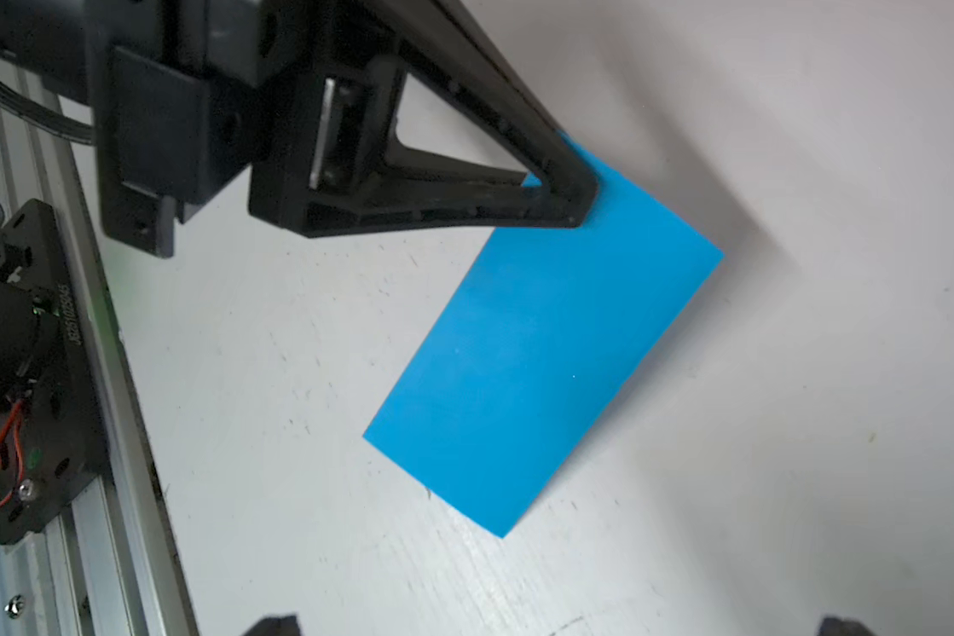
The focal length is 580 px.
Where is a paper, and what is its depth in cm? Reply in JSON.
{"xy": [538, 355], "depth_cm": 18.1}
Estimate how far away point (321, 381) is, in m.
0.250
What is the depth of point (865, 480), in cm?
16.6
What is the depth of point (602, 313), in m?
0.176
